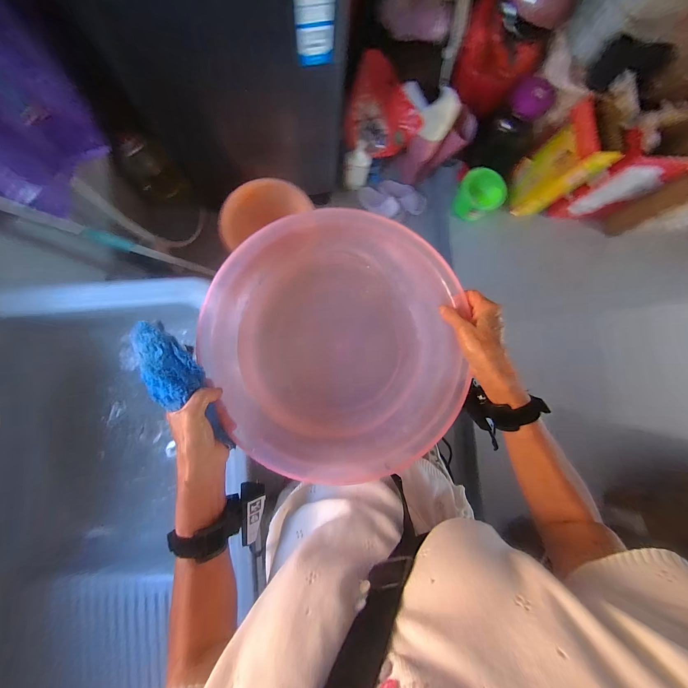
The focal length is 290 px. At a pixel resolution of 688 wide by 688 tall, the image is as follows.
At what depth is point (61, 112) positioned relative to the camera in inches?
28.00

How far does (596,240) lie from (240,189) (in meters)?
1.63

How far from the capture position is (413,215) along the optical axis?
52.20 inches

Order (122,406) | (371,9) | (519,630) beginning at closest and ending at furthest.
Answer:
1. (519,630)
2. (122,406)
3. (371,9)

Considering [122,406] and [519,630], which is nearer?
[519,630]

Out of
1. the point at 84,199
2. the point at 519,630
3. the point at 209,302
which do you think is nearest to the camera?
the point at 519,630

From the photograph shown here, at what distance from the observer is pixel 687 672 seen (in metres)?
0.14

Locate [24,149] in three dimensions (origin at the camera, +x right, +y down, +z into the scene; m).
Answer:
(-0.672, -0.409, 0.615)

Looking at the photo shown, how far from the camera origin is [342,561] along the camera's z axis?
25.8cm

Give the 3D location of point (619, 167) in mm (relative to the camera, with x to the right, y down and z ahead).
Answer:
(949, -609, 1008)

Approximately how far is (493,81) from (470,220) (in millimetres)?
457

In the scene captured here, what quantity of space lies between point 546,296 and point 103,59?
7.343 ft

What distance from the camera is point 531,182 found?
3.800 feet

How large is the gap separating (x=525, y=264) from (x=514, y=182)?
0.62m

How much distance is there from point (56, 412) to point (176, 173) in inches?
35.43

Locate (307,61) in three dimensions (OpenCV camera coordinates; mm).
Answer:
(-87, -664, 687)

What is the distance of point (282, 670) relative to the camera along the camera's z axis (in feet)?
0.60

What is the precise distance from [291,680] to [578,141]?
1.45 metres

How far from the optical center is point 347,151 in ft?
3.81

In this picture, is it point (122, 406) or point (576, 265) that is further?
point (576, 265)

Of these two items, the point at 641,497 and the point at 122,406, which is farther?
the point at 641,497

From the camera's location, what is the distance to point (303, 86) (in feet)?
3.22

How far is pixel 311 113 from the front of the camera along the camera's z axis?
1034 mm
